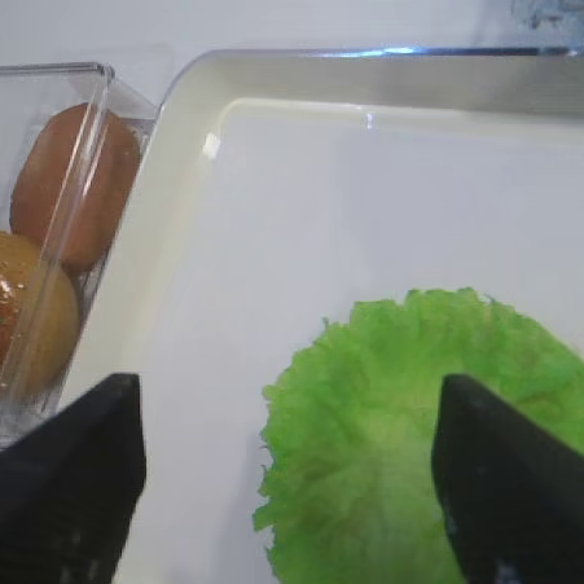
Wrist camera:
Depth-wise, along the approach, the green lettuce leaf @ (360, 550) lies in front of the fingers by 4.3 cm.
In the gripper's frame, the green lettuce leaf @ (360, 550) sits relative to its pointing line, up or down, at 7.3 cm down.
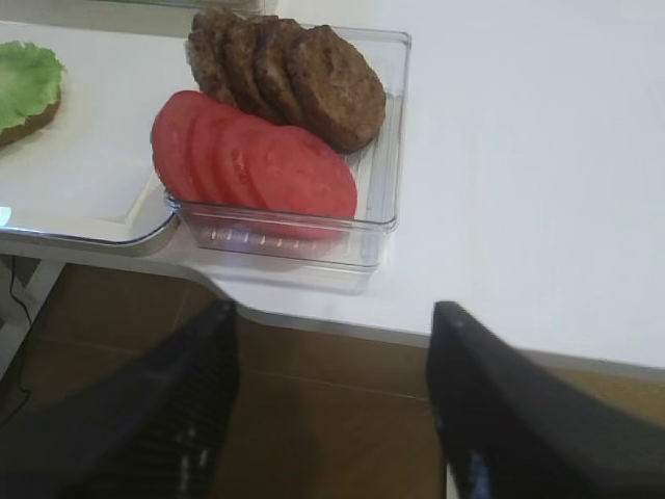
Depth-wise, along the approach, the green lettuce leaf @ (31, 70) lies in front of the fingers by 31.1 cm.
In the gripper's frame, the green lettuce leaf @ (31, 70) sits relative to its pointing line, up or down, at 4.0 cm up.
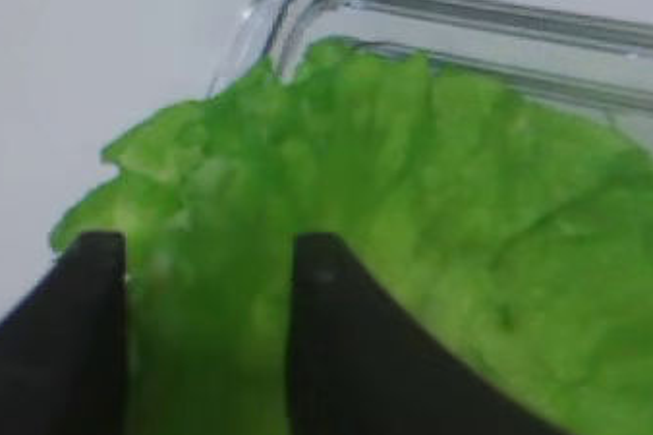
Depth-wise, along the approach, the lettuce @ (601, 289) lies in front of the fingers by 1.7 cm.
